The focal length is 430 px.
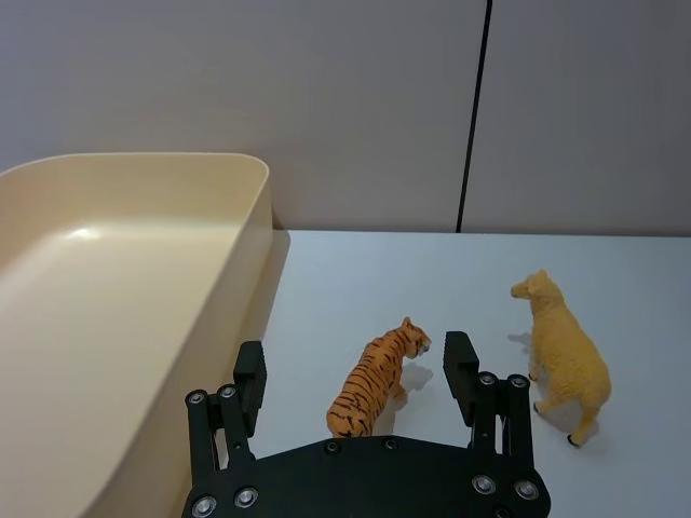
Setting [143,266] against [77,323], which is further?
[143,266]

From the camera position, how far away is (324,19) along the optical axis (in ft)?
1.055

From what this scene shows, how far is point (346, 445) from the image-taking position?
0.115m

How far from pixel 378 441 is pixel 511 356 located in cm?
22.7

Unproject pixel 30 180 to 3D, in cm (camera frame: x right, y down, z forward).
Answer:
(-29.4, -7.4, 39.3)

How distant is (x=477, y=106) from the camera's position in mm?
349

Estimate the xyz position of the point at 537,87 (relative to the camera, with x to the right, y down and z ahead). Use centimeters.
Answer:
(15.3, -13.7, 33.5)

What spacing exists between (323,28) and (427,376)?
0.893ft

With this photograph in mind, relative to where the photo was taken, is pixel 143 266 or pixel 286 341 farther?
pixel 143 266

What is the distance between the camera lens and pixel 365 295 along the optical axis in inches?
14.29

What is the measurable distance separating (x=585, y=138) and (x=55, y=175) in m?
0.489

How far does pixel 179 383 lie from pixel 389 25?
0.942ft

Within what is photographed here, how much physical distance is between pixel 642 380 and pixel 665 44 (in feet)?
0.799

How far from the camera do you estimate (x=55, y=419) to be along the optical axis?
0.285 metres

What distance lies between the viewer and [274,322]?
0.341 meters

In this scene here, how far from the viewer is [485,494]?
100 mm

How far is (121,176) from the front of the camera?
420mm

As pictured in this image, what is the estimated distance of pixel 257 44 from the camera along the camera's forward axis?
0.338m

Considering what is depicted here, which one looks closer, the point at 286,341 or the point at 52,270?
the point at 286,341

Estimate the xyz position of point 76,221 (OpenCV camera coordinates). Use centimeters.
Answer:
(-27.7, -3.9, 43.4)

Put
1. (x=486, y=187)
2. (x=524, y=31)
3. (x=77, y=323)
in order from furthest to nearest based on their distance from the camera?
(x=486, y=187) → (x=77, y=323) → (x=524, y=31)

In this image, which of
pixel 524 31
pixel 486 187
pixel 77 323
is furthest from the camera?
pixel 486 187

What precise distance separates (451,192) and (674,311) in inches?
8.08
